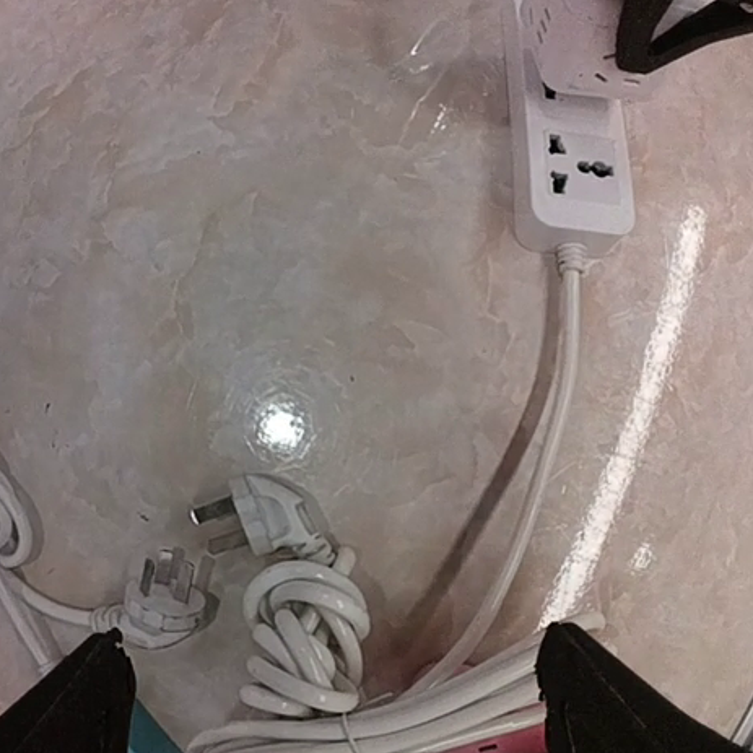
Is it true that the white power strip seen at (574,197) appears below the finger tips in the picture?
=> no
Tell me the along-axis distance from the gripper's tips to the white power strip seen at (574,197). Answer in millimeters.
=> approximately 170 millimeters
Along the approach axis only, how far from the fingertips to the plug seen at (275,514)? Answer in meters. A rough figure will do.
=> approximately 0.12 meters
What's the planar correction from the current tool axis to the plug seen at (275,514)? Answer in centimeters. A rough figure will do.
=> 2 centimeters to the left and 6 centimeters down
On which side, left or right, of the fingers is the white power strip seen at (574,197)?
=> right
